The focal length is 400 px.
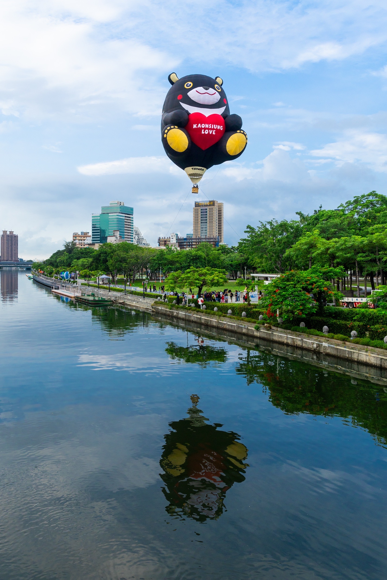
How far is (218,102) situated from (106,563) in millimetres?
43664

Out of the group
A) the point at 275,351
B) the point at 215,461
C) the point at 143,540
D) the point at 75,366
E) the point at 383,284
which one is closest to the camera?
the point at 143,540

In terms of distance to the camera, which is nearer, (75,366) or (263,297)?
(75,366)

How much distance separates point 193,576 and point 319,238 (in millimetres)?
44479

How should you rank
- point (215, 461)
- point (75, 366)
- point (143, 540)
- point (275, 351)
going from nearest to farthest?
1. point (143, 540)
2. point (215, 461)
3. point (75, 366)
4. point (275, 351)

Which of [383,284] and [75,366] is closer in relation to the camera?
[75,366]

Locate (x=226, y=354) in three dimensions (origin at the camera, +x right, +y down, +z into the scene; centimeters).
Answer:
(270, 526, 3303)

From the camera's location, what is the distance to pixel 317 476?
13898mm

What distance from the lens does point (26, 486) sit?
13.1 m

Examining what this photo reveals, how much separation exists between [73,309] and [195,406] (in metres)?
47.3

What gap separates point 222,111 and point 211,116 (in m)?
2.02

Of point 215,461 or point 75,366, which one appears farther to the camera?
point 75,366

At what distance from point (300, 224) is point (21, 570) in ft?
196

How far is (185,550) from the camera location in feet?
33.9

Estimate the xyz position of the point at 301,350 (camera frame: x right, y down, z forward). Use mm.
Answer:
(8783, 4903, 32656)

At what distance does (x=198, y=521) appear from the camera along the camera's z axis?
11.5m

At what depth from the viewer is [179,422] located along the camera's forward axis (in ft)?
60.9

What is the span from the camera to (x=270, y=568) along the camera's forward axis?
9797mm

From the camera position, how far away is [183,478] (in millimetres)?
13703

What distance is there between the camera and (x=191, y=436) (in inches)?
672

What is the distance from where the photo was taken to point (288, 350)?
33656 mm

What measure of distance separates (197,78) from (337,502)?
42851 millimetres

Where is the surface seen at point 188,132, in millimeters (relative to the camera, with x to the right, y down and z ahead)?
(-476, -16652, 42562)
